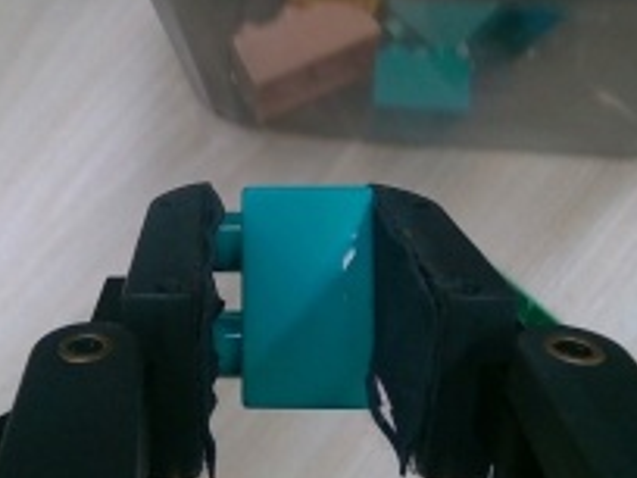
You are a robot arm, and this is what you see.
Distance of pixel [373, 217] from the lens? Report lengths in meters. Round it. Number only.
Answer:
0.10
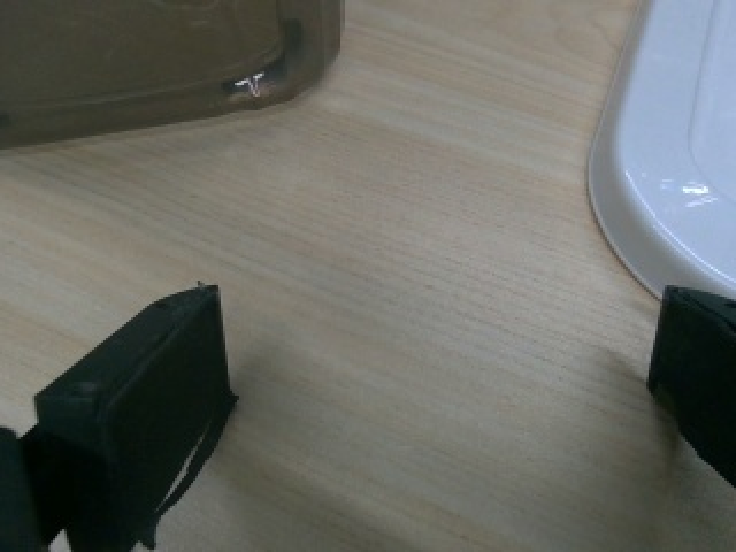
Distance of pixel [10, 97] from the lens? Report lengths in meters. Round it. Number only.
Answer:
0.14
